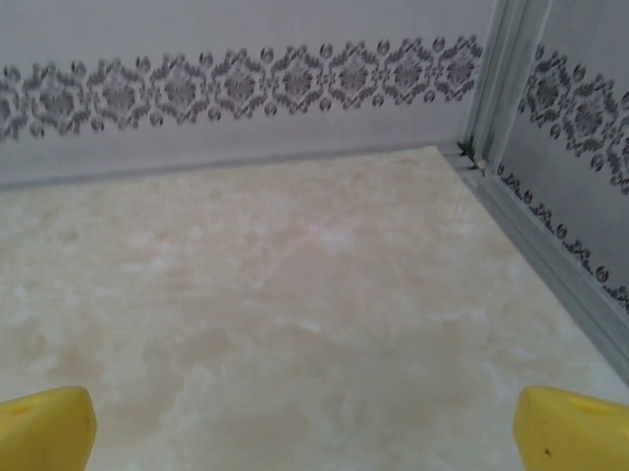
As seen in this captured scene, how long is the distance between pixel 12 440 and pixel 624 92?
42.6cm

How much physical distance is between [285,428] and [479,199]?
12.13 inches

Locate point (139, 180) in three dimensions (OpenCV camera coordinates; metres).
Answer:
(-0.167, -0.053, 0.407)

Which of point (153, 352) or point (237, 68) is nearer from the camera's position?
point (153, 352)

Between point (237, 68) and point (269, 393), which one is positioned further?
point (237, 68)

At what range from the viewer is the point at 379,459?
0.737ft

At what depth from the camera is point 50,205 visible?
374 millimetres

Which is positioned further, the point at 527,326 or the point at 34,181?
the point at 34,181

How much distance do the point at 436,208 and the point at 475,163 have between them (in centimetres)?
13.4

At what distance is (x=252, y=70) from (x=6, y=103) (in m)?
0.24

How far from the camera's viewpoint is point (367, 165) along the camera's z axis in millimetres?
441

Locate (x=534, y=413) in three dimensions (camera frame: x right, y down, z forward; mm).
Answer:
(45, 36, 87)

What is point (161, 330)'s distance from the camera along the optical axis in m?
0.28

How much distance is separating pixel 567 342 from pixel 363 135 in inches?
11.64

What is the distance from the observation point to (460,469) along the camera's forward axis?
22.3cm

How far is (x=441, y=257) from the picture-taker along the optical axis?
13.51 inches

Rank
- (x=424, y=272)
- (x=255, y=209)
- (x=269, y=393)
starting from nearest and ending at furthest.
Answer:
(x=269, y=393) < (x=424, y=272) < (x=255, y=209)

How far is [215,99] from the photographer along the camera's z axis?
1.414 feet

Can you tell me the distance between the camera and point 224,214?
373mm

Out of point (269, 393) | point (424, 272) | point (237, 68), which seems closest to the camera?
point (269, 393)

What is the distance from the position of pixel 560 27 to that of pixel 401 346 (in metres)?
0.33

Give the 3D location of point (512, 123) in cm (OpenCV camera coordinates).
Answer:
(21.5, -12.2, 47.4)

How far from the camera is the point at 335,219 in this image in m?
0.37
